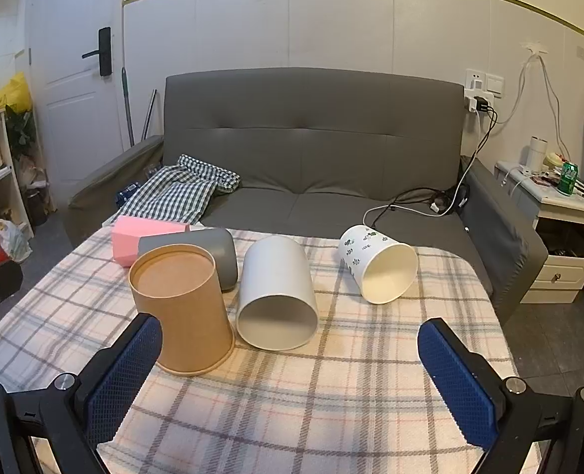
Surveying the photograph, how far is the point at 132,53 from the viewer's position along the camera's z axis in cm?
110.1

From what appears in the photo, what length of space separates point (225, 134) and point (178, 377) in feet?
3.311

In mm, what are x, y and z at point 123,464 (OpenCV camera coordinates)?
(-124, 170, 155)

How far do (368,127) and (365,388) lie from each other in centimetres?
93.3

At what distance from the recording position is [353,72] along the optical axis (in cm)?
94.8

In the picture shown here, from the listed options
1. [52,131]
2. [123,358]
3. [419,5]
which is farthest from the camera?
[52,131]

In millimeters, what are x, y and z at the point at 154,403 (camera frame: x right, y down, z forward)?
(-113, 139, 210)

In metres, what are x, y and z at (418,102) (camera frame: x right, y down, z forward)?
(0.436, -0.463, 0.927)

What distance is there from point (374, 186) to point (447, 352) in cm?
102.0

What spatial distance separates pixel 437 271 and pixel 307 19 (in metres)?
1.041

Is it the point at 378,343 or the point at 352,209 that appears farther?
the point at 352,209

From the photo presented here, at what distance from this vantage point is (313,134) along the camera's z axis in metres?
1.035

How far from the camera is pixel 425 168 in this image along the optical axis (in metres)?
0.996

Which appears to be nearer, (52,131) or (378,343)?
(378,343)

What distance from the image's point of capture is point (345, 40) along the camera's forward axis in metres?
0.963

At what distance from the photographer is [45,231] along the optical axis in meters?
1.468

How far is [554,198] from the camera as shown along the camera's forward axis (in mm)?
724

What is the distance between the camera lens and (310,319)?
0.267 metres

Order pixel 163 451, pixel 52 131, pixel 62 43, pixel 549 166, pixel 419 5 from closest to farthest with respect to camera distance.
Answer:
pixel 163 451
pixel 419 5
pixel 549 166
pixel 62 43
pixel 52 131

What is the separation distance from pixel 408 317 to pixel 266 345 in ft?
0.495

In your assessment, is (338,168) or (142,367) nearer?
(142,367)

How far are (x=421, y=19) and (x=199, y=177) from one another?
1026 mm

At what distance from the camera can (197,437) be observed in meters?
0.189
